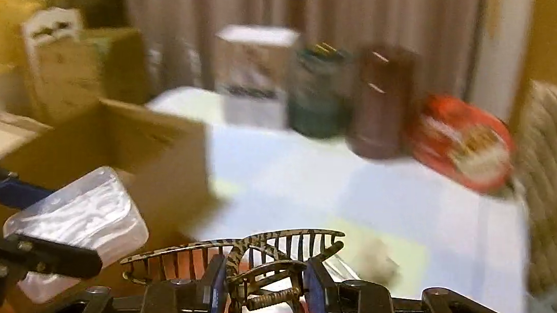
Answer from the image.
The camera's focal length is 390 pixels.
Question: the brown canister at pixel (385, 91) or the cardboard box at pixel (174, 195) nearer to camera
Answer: The cardboard box.

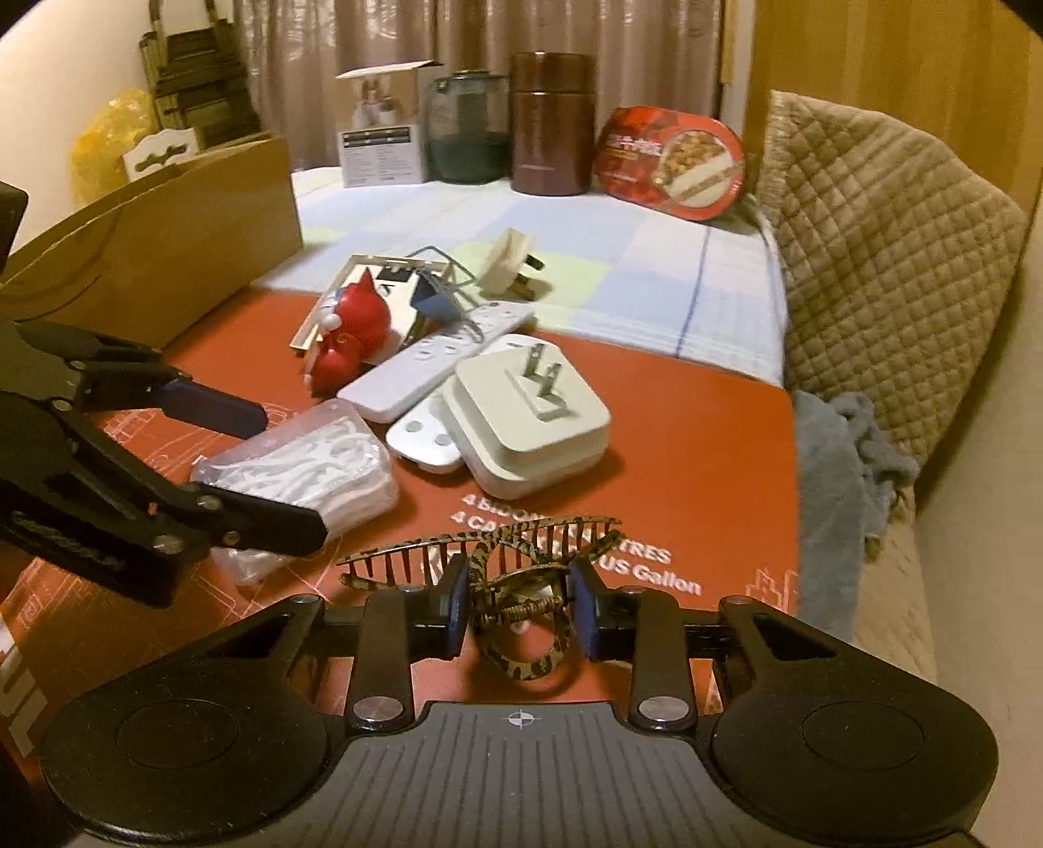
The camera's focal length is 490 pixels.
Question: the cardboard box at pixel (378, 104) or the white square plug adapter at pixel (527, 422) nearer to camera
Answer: The white square plug adapter.

